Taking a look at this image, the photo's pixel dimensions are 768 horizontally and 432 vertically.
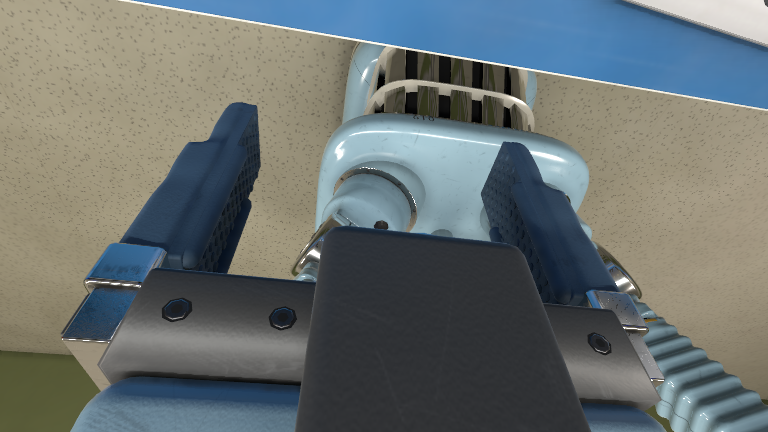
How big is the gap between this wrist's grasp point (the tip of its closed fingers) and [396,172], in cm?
49.2

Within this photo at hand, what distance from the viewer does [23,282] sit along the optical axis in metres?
1.573

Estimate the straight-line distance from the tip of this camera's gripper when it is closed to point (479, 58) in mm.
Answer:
81

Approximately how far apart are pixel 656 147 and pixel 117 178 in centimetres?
168.8

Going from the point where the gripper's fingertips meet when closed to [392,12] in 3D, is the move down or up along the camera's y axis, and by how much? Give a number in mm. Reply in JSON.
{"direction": "up", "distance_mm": 68}

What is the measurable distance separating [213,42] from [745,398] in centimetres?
115.6

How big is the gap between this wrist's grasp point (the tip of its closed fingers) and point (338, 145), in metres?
0.508

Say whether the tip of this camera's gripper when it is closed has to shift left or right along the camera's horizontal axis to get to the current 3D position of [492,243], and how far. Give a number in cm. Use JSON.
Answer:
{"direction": "right", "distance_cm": 1.9}

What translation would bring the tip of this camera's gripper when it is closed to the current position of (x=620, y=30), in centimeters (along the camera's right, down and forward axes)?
(11.5, -6.3, 2.7)

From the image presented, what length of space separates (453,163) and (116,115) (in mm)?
982

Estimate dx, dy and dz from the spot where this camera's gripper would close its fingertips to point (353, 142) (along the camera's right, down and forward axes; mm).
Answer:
(-49, -98, 486)

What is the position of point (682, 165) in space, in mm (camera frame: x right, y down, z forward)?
(949, -161, 1219)

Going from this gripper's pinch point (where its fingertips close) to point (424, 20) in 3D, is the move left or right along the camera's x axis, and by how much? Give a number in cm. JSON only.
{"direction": "right", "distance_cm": 2.1}

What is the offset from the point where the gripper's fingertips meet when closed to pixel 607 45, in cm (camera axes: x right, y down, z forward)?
(11.2, -5.8, 3.2)

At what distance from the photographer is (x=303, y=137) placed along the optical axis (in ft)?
3.713

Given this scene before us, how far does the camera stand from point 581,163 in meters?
0.685

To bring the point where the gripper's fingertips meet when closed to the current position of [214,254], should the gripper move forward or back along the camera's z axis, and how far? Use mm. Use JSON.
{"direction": "back", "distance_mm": 48}

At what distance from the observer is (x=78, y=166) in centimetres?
119.1

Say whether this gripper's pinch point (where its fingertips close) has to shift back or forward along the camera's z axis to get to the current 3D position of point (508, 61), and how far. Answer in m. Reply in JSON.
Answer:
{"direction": "forward", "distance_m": 0.037}

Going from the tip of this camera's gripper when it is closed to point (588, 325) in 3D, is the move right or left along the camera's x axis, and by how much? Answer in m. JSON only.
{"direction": "right", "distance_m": 0.043}
